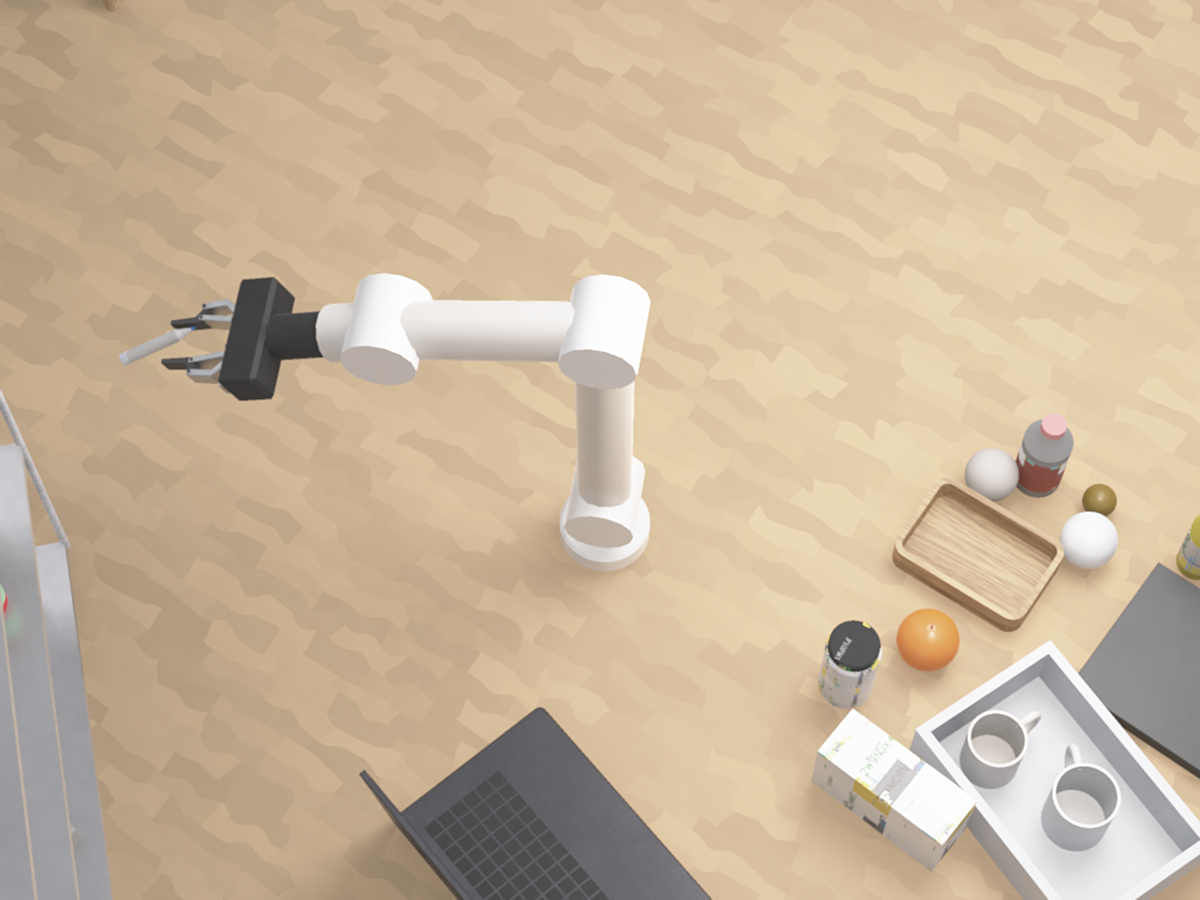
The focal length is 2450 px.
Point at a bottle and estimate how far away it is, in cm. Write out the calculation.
Position in the image: (1044, 456)
Edge pixels: (1020, 446), (1066, 463)
Span in the image = √((1066 - 1020)² + (463 - 446)²) = 49 px
Real span ≈ 5.9 cm
Depth = focal length · real span / span in the image = 2450 · 5.9 / 49 = 295.0 cm
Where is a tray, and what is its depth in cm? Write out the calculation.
Position in the image: (977, 554)
Edge pixels: (913, 515), (1042, 593)
Span in the image = √((1042 - 913)² + (593 - 515)²) = 151 px
Real span ≈ 18.6 cm
Depth = focal length · real span / span in the image = 2450 · 18.6 / 151 = 301.8 cm
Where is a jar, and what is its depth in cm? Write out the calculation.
Position in the image: (849, 664)
Edge pixels: (823, 657), (876, 671)
Span in the image = √((876 - 823)² + (671 - 657)²) = 55 px
Real span ≈ 6.4 cm
Depth = focal length · real span / span in the image = 2450 · 6.4 / 55 = 285.1 cm
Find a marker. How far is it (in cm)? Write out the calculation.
Position in the image: (154, 345)
Edge pixels: (120, 360), (195, 327)
Span in the image = √((195 - 120)² + (360 - 327)²) = 82 px
Real span ≈ 9.7 cm
Depth = focal length · real span / span in the image = 2450 · 9.7 / 82 = 289.8 cm
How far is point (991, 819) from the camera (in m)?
2.795
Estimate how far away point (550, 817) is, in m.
2.862
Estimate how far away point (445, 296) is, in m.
3.204
